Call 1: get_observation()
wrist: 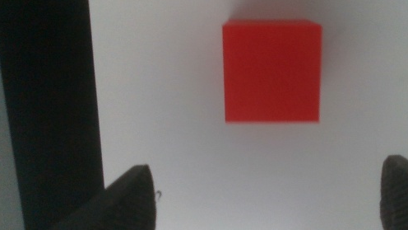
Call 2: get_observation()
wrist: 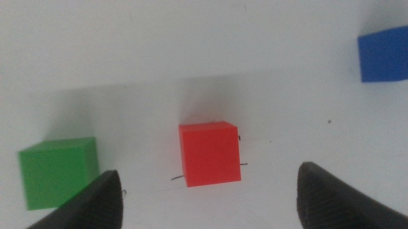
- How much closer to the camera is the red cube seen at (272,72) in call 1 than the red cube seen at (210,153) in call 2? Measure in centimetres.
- 6.3 cm
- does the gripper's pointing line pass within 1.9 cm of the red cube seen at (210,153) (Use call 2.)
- no
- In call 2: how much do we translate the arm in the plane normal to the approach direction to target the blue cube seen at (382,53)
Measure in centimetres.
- 18.0 cm right and 2.4 cm up
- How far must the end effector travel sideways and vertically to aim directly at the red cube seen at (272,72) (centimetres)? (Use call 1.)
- 0.3 cm right and 1.9 cm up
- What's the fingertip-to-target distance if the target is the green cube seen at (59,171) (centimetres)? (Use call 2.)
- roughly 16.4 cm
